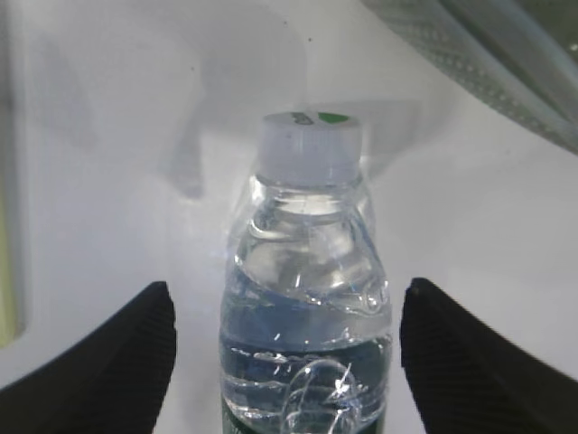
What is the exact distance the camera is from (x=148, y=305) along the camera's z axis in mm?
100

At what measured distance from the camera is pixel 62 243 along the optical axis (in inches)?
6.53

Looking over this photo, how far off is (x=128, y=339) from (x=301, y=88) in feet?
0.343

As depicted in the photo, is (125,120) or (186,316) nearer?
(125,120)

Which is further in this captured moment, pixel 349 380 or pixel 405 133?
pixel 405 133

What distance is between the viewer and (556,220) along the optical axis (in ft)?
0.635

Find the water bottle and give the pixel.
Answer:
(307,299)

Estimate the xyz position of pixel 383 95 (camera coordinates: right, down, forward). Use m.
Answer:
(0.034, -0.039, 0.164)

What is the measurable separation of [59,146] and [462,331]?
0.139 metres

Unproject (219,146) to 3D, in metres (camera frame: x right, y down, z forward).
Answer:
(-0.026, -0.020, 0.162)

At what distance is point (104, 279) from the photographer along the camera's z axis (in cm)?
17.3

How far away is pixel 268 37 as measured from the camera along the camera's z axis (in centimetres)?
15.2

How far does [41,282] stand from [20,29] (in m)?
0.091

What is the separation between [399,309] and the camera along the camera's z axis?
0.650ft

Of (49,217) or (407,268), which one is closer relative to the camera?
(49,217)

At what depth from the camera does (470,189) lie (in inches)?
7.19

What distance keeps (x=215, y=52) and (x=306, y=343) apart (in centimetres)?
10.0

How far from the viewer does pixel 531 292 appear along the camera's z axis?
0.672 ft
